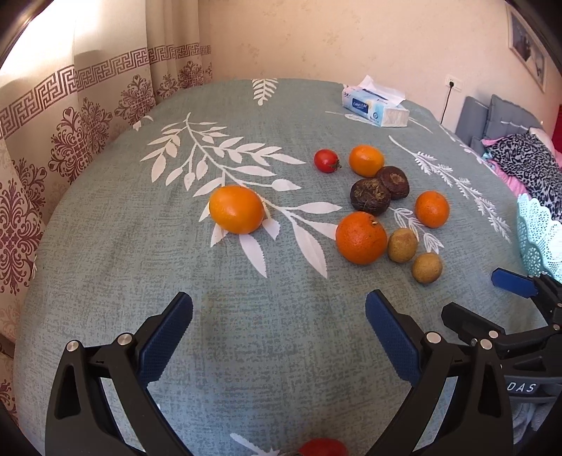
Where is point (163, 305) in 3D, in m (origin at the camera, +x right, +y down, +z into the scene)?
(-0.077, 0.050, 0.125)

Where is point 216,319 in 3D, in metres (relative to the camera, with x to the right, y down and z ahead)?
(-0.039, 0.055, 0.124)

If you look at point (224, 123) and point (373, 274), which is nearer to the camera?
point (373, 274)

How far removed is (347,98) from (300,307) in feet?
1.448

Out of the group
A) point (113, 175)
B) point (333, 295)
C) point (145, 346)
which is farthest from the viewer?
point (113, 175)

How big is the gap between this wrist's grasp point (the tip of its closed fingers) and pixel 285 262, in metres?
0.030

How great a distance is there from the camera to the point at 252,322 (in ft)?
0.408

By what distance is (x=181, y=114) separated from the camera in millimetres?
353

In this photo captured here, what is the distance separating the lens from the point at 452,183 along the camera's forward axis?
24.4 centimetres

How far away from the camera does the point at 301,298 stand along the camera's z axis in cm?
13.6

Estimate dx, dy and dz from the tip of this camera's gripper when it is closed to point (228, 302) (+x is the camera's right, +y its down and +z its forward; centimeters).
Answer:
(-3.2, 1.1, 0.2)

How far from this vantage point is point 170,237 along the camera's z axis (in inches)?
6.52

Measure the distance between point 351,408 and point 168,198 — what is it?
0.231 metres

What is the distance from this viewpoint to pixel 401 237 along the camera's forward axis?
149mm

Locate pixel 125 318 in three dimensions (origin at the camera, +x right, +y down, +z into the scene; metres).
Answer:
(-0.105, 0.060, 0.113)

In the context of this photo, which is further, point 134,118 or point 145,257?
point 134,118

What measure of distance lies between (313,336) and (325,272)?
0.161ft

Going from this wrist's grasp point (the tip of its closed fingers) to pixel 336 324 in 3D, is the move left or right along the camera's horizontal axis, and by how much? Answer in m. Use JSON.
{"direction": "right", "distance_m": 0.037}

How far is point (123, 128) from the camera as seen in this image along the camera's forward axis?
1.306 ft

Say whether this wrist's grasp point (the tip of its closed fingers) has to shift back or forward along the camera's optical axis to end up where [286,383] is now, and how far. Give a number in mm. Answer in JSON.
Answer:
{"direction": "back", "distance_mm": 31}

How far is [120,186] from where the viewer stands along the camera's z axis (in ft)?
0.654

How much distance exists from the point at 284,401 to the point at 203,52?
4.097 ft

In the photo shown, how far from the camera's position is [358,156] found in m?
0.218

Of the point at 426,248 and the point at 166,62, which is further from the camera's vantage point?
the point at 166,62

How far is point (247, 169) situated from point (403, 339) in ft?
0.717

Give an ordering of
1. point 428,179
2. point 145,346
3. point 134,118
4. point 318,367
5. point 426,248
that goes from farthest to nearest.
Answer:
1. point 134,118
2. point 428,179
3. point 426,248
4. point 318,367
5. point 145,346

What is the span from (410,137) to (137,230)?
44.8 cm
